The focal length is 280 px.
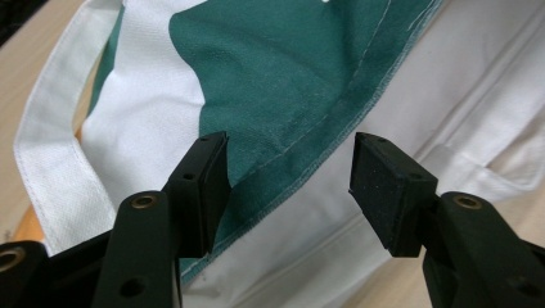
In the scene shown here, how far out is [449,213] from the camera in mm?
65

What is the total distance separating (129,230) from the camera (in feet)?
0.200

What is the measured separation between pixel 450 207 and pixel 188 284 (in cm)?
14.0

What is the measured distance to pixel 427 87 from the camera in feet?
0.524

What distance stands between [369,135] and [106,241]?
89mm

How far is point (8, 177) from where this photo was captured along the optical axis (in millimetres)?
265

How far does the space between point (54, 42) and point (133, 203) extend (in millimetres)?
348

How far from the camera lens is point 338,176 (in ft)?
0.562

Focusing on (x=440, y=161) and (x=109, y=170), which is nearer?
(x=440, y=161)

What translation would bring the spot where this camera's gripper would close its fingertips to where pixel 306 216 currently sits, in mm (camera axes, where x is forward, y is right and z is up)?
(55, 10, -35)

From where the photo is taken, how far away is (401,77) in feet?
0.542

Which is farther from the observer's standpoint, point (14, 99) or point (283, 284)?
point (14, 99)

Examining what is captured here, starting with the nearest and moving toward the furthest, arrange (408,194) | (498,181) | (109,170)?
(408,194)
(498,181)
(109,170)

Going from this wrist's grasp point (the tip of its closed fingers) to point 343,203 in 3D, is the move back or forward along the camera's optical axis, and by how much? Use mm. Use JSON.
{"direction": "forward", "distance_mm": 53}

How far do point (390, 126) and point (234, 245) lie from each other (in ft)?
0.376

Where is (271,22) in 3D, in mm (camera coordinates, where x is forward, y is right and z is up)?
(168, 0, 80)

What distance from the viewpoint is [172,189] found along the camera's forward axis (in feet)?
0.245

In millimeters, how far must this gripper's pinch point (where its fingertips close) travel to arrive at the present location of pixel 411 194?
47

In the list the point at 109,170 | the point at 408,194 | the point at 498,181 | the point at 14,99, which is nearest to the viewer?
the point at 408,194

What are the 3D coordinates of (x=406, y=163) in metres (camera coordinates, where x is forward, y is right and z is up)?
(0.082, 0.040, -0.003)

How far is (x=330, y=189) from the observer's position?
0.557ft

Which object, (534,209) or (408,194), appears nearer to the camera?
(408,194)

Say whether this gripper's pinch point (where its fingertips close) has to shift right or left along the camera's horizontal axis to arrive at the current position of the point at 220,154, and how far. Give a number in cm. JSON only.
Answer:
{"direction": "left", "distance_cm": 2.7}

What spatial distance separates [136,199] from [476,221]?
82 millimetres

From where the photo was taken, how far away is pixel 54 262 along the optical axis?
6.1 centimetres

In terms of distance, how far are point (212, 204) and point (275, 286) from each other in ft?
0.289

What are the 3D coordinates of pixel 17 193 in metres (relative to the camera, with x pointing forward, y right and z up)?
(0.256, -0.236, -0.036)
